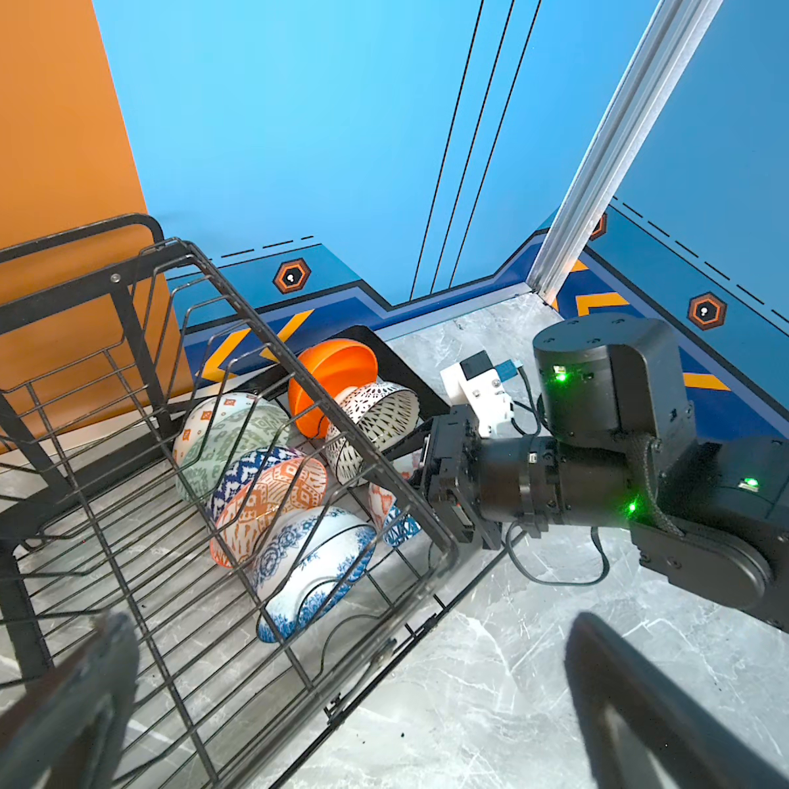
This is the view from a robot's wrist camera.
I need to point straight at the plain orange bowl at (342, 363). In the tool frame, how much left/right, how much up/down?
It's 9 millimeters left and 103 millimeters down in the gripper's frame.
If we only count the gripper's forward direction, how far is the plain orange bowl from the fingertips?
Roughly 375 millimeters.
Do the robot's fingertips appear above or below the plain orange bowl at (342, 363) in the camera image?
The robot's fingertips appear below the plain orange bowl at (342, 363) in the camera image.
